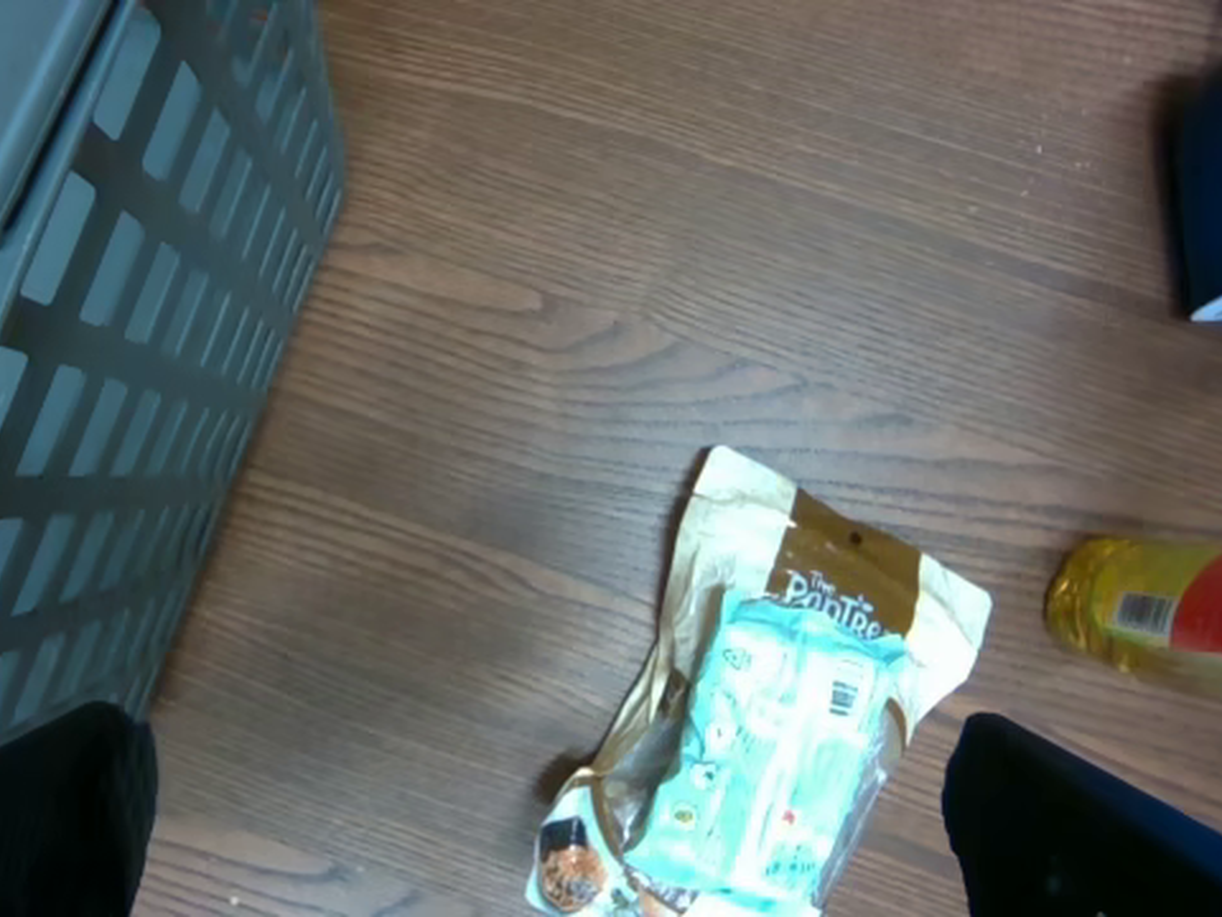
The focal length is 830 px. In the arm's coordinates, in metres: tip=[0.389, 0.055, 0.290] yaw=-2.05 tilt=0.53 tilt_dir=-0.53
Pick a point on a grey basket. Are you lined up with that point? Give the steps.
Grey basket: at (19, 253)
Spot straight below the gripper: (513, 579)
Offset right in the image ≈ -0.087 m
Offset up in the image ≈ 0.071 m
Image right, in the arm's axes = (cos(yaw), sin(yaw)) = (cos(-2.05), sin(-2.05)) = (-0.461, -0.887)
Image up, in the arm's axes = (-sin(yaw), cos(yaw)) = (0.887, -0.461)
Move = offset right × image right + offset up × image up = -0.087 × (-0.461, -0.887) + 0.071 × (0.887, -0.461) = (0.103, 0.044) m
Target = tip + move = (0.389, 0.055) + (0.103, 0.044) = (0.492, 0.099) m
Length of the move = √(0.103² + 0.044²) = 0.112 m
Lined up (within 0.02 m)? 0.112 ≥ 0.02, so no
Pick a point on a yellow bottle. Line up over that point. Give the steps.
Yellow bottle: at (1213, 620)
Spot straight below the gripper: (513, 579)
Offset right in the image ≈ 0.264 m
Offset up in the image ≈ -0.007 m
Image right, in the arm's axes = (cos(yaw), sin(yaw)) = (cos(-2.05), sin(-2.05)) = (-0.461, -0.887)
Image up, in the arm's axes = (-sin(yaw), cos(yaw)) = (0.887, -0.461)
Move = offset right × image right + offset up × image up = 0.264 × (-0.461, -0.887) + (-0.007) × (0.887, -0.461) = (-0.128, -0.231) m
Target = tip + move = (0.389, 0.055) + (-0.128, -0.231) = (0.261, -0.176) m
Length of the move = √((-0.128)² + (-0.231)²) = 0.264 m
Lined up before moving (within 0.02 m)? 0.264 ≥ 0.02, so no
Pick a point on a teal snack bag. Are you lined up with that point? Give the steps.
Teal snack bag: at (823, 625)
Spot straight below the gripper: (513, 579)
Offset right in the image ≈ 0.131 m
Offset up in the image ≈ -0.015 m
Image right, in the arm's axes = (cos(yaw), sin(yaw)) = (cos(-2.05), sin(-2.05)) = (-0.461, -0.887)
Image up, in the arm's axes = (-sin(yaw), cos(yaw)) = (0.887, -0.461)
Move = offset right × image right + offset up × image up = 0.131 × (-0.461, -0.887) + (-0.015) × (0.887, -0.461) = (-0.074, -0.109) m
Target = tip + move = (0.389, 0.055) + (-0.074, -0.109) = (0.315, -0.054) m
Length of the move = √((-0.074)² + (-0.109)²) = 0.132 m
Lined up (within 0.02 m)? 0.132 ≥ 0.02, so no
